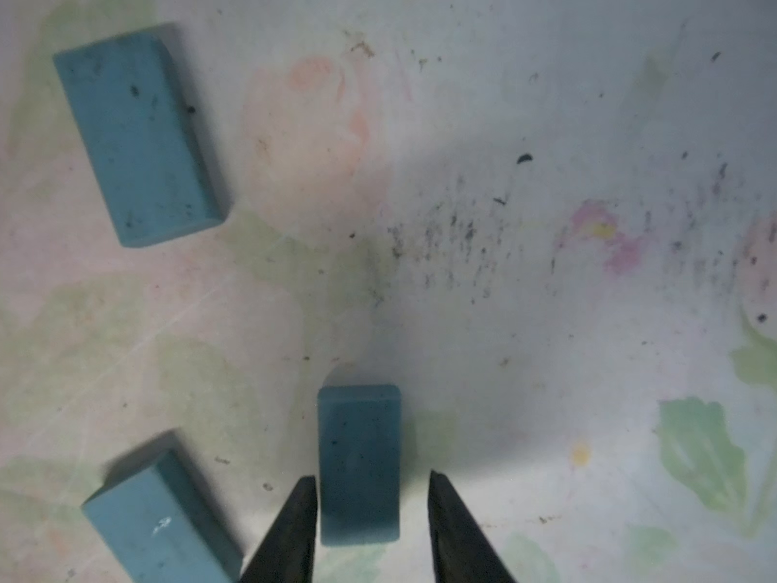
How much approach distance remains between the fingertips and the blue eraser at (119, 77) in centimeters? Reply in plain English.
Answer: Estimated 3.2 cm.
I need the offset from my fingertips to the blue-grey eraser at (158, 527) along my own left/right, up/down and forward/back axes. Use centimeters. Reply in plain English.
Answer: 6.1 cm to the left, 1.1 cm down and 0.5 cm back to reach the blue-grey eraser at (158, 527).
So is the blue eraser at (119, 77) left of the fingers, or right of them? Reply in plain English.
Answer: For the blue eraser at (119, 77), it's left.
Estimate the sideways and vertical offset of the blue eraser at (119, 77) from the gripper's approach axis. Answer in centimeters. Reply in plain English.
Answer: The sideways and vertical offset from the gripper's axis to the blue eraser at (119, 77) is 6.1 cm to the left and 9.8 cm up.
